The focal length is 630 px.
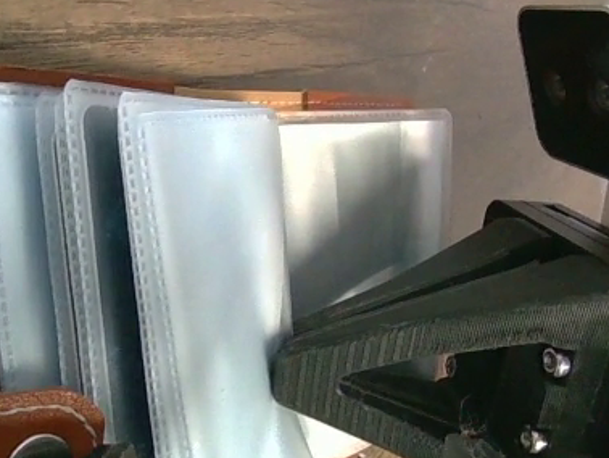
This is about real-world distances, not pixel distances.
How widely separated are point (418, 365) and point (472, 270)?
0.03 meters

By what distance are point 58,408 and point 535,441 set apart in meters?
0.11

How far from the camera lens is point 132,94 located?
97 millimetres

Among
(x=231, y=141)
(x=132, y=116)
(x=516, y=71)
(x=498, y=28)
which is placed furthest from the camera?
(x=516, y=71)

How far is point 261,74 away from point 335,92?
2.7 centimetres

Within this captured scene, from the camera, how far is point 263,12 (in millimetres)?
165

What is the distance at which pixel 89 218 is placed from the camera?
3.73 inches

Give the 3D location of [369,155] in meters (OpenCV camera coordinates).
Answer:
(0.018, -0.020, 0.174)

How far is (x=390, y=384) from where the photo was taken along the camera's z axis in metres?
0.15

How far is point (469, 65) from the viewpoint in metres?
0.30

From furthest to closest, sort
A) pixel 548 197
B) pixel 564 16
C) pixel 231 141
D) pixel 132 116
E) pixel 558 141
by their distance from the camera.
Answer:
1. pixel 548 197
2. pixel 558 141
3. pixel 564 16
4. pixel 231 141
5. pixel 132 116

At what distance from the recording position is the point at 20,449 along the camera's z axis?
81 mm

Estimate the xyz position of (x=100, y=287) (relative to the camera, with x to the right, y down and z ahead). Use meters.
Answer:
(-0.032, 0.009, 0.098)

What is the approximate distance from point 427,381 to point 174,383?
0.08 m

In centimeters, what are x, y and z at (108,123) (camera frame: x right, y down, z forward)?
(-3.0, -1.6, 9.6)

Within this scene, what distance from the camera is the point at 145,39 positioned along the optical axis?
0.13 m

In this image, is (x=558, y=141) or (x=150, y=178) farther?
(x=558, y=141)

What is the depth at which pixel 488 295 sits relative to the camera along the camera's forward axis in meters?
0.14

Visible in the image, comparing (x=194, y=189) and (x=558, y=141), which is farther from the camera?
(x=558, y=141)

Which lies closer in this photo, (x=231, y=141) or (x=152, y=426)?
(x=152, y=426)

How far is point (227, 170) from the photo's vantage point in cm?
12.4

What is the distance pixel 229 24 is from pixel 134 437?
99 mm
